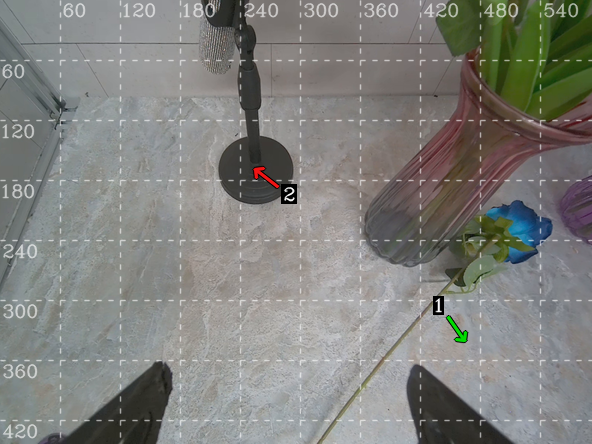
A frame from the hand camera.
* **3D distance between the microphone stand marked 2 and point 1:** 13 inches
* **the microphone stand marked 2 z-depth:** 15 inches
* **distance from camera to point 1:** 12 inches
